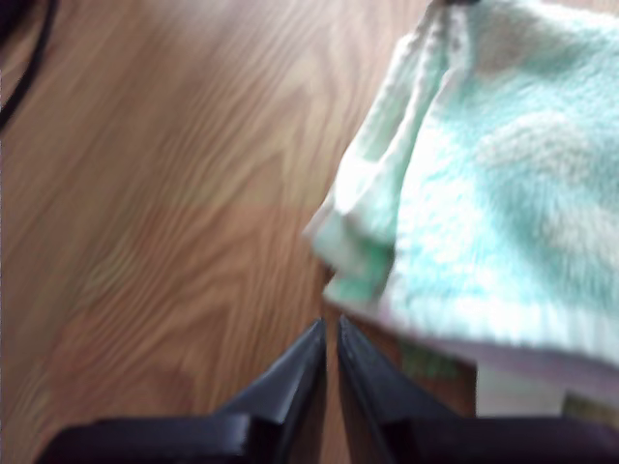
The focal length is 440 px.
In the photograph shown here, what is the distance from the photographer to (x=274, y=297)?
17.9 centimetres

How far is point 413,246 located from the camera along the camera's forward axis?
0.143 metres

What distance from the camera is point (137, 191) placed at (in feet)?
0.653

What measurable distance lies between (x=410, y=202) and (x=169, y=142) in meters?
0.120

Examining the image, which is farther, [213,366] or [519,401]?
[213,366]

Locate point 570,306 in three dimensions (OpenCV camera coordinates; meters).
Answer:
(0.069, 0.019, 0.119)

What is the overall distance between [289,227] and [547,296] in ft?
0.334

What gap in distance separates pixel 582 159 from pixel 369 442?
0.109 m

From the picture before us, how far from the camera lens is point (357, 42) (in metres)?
0.209

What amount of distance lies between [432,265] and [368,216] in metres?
0.028

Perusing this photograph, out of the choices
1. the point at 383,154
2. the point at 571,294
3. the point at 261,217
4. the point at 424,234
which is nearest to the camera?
the point at 571,294

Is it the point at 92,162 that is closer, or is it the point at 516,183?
the point at 516,183

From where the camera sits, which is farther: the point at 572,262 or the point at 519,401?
the point at 519,401

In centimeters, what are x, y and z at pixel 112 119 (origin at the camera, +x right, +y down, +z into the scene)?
(-9.8, -5.7, 21.2)

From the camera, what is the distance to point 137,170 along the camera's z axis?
0.664 ft

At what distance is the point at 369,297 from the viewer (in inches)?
6.68

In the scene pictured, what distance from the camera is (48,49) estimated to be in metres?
0.228

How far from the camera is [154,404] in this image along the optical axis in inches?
6.79

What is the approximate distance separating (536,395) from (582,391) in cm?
2.4

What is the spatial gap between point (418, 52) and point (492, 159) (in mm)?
59

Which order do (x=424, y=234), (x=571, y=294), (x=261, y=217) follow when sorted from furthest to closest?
(x=261, y=217), (x=424, y=234), (x=571, y=294)

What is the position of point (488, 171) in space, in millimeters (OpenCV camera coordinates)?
(57, -22, 144)

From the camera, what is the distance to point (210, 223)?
19.1 cm
